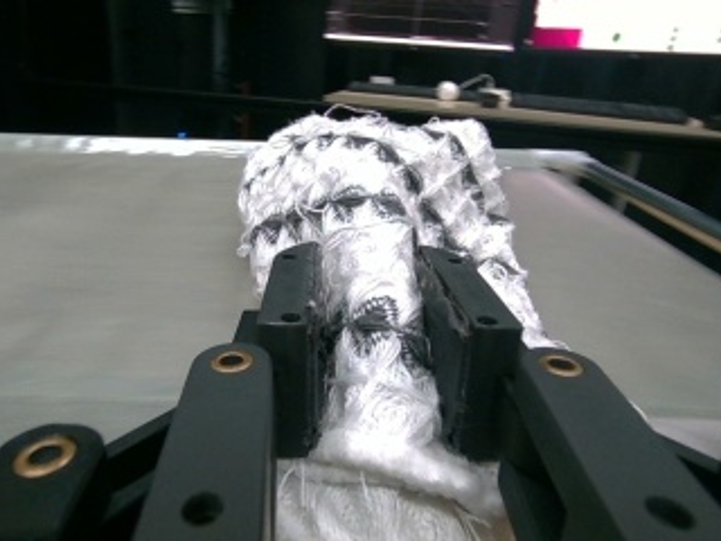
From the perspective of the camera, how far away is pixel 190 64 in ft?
6.02

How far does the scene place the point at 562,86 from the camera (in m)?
1.54

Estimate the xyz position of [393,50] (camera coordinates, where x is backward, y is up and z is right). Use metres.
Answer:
(-1.602, 0.716, 0.104)

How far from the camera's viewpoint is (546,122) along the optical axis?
116.5 cm

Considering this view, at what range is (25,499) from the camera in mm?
47

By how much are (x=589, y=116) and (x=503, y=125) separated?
23.8 centimetres

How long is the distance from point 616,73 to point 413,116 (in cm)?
68.7

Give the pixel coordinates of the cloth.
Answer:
[377,204]

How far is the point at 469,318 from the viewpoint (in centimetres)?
7.7

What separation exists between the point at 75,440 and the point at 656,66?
1761mm

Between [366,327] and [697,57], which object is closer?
[366,327]

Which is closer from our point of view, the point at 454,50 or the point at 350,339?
the point at 350,339

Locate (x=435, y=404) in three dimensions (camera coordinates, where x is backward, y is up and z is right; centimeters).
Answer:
(-8.8, -2.4, 1.3)

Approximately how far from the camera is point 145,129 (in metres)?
1.47

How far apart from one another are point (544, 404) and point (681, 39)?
1.62 meters

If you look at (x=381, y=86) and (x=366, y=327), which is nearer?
(x=366, y=327)

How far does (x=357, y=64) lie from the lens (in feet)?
5.28

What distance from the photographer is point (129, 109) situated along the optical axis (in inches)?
55.66
